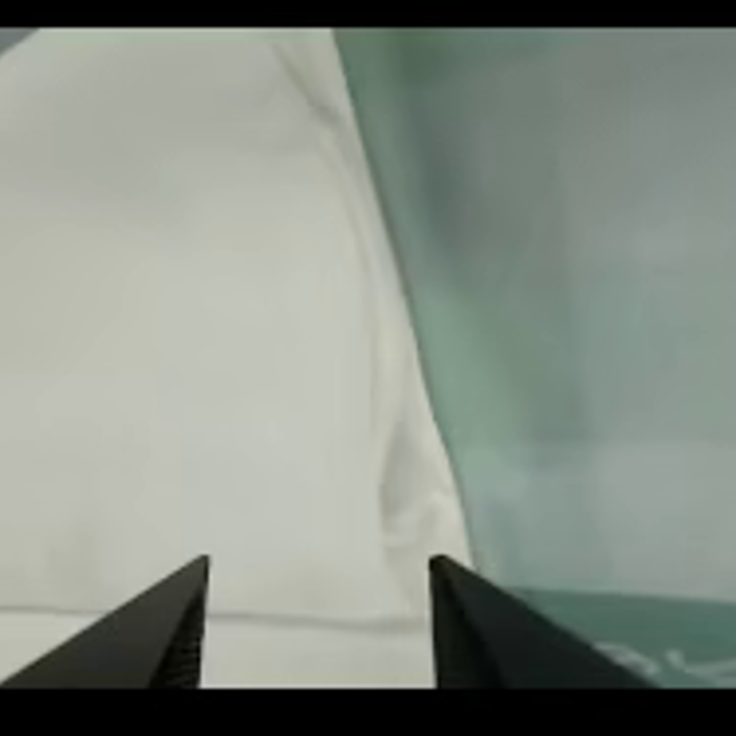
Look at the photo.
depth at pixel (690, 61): 7 inches.
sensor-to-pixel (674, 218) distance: 7 inches.
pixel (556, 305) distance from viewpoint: 8 inches.
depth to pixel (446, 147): 8 inches.
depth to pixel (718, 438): 8 inches.
